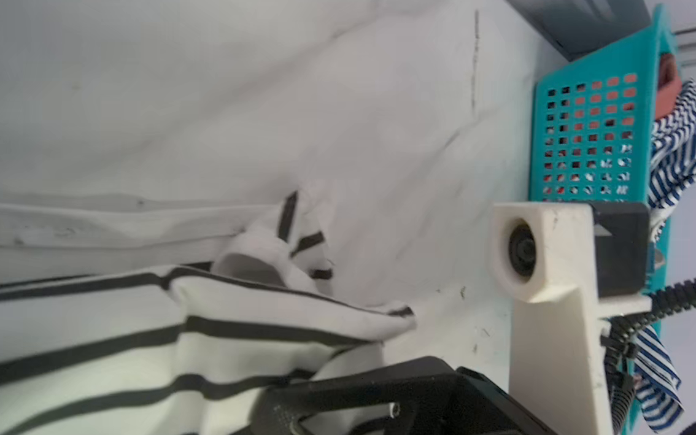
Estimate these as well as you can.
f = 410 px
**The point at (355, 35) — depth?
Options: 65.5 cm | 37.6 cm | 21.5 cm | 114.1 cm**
21.5 cm

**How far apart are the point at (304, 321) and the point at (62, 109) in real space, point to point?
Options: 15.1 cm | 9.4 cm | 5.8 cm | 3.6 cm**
9.4 cm

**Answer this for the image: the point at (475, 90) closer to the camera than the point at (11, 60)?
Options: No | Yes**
No

